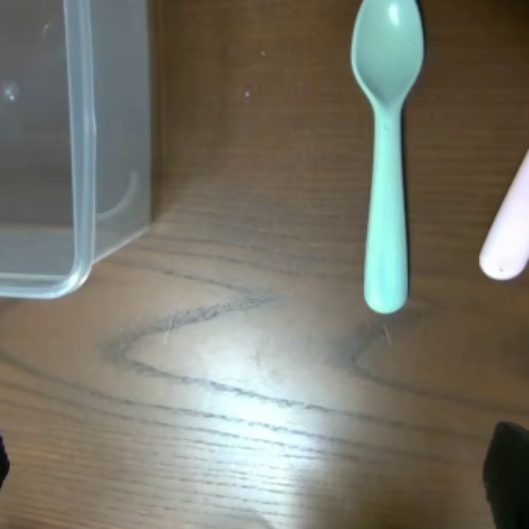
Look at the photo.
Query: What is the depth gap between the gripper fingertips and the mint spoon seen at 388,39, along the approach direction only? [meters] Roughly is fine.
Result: 0.18 metres
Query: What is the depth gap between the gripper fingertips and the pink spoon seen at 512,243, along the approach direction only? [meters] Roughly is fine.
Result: 0.16 metres
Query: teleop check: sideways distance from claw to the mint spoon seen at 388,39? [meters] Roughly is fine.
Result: Right: 0.07 metres
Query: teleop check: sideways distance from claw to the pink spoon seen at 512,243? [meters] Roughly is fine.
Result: Right: 0.13 metres
